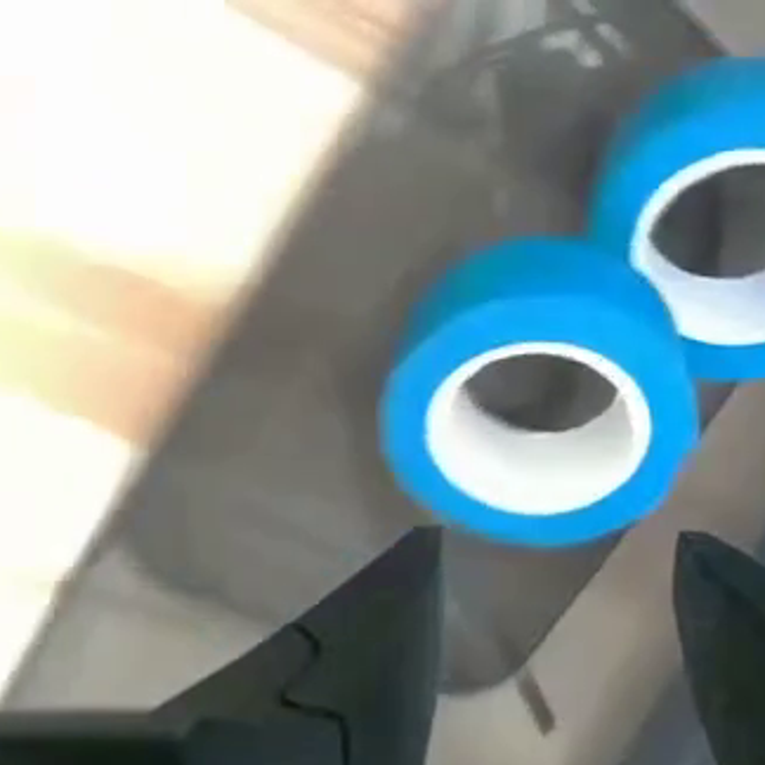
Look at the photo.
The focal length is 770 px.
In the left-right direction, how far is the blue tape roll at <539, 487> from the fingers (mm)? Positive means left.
1
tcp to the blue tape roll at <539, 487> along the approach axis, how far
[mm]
46
